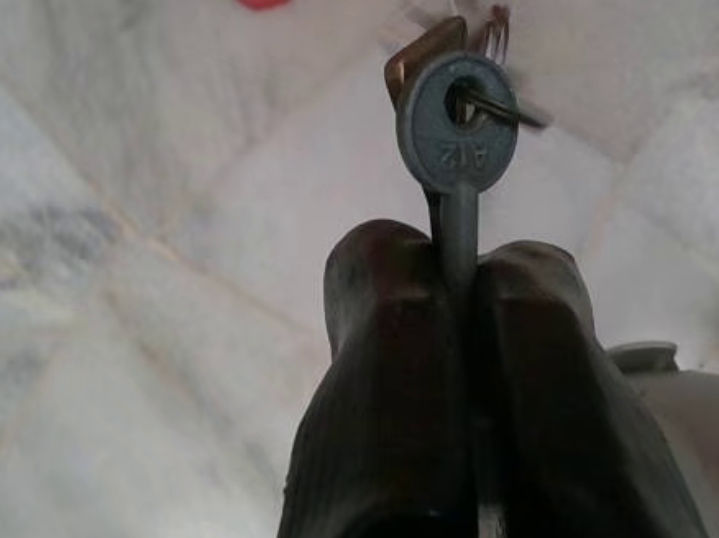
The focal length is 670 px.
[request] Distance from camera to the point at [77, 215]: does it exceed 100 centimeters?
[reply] No
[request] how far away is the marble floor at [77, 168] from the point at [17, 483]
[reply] 33.4 centimeters
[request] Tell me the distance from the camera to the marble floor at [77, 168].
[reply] 67.8 centimeters
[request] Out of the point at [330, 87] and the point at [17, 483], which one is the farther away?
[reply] The point at [17, 483]
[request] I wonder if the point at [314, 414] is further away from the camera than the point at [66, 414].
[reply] No
